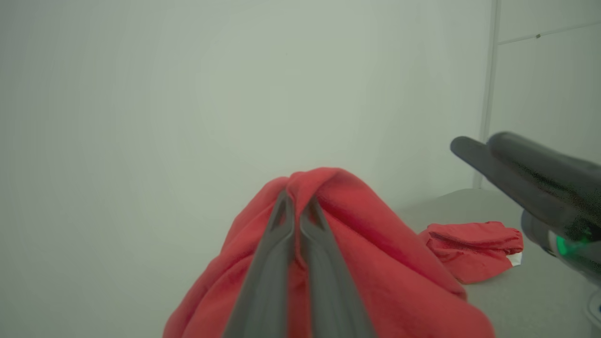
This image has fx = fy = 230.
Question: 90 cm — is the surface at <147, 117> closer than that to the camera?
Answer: yes

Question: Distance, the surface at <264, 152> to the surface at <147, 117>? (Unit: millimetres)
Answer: 301 mm

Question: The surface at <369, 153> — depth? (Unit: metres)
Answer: 0.935 m

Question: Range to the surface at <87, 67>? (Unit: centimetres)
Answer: 42.5 cm

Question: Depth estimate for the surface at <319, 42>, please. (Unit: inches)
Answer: 27.6 in

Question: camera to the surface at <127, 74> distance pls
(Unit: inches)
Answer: 18.3 in

